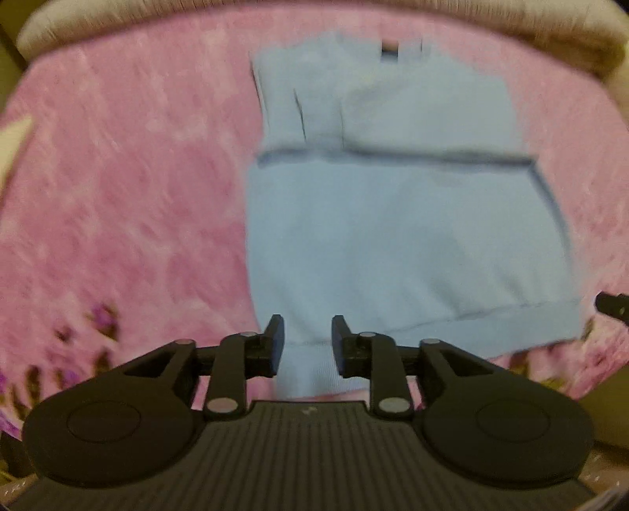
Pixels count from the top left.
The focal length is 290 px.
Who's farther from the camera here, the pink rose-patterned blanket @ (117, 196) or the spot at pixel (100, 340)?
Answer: the pink rose-patterned blanket @ (117, 196)
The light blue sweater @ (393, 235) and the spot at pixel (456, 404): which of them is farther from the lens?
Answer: the light blue sweater @ (393, 235)
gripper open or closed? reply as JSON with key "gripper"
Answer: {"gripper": "open"}
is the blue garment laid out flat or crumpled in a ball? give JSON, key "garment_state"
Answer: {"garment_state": "laid out flat"}
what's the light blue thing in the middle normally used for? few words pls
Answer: wearing on the upper body
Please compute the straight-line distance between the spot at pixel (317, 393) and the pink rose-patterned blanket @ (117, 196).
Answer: 36.6 cm
